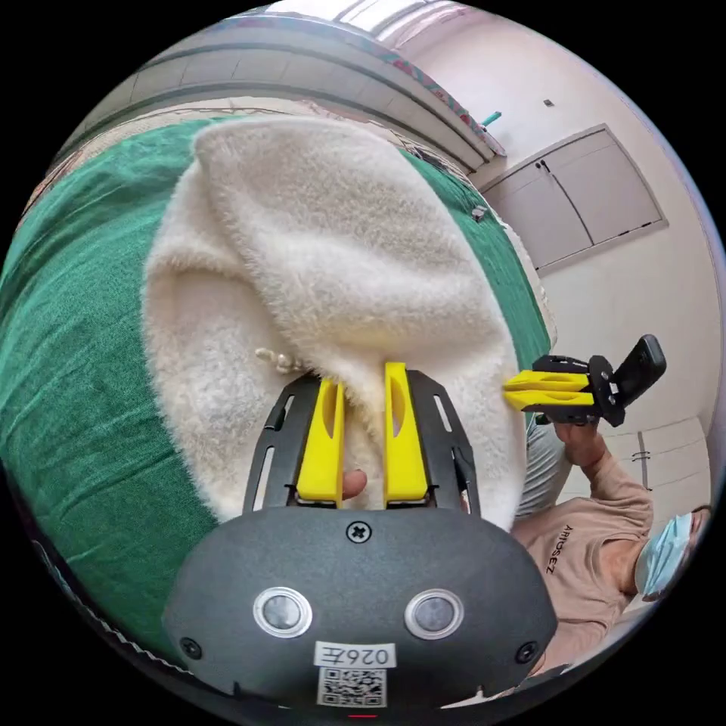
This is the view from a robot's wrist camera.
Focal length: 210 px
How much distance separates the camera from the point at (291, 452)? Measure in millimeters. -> The camera is 73 millimeters from the point at (291, 452).
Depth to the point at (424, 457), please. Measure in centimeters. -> 7.3 centimeters from the camera.
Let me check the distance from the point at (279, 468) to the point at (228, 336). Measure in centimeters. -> About 10.2 centimeters, straight-line.
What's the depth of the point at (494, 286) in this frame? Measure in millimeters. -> Roughly 464 millimeters from the viewpoint.
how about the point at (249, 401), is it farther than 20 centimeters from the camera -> no
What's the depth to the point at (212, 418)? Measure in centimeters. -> 10.8 centimeters or so.
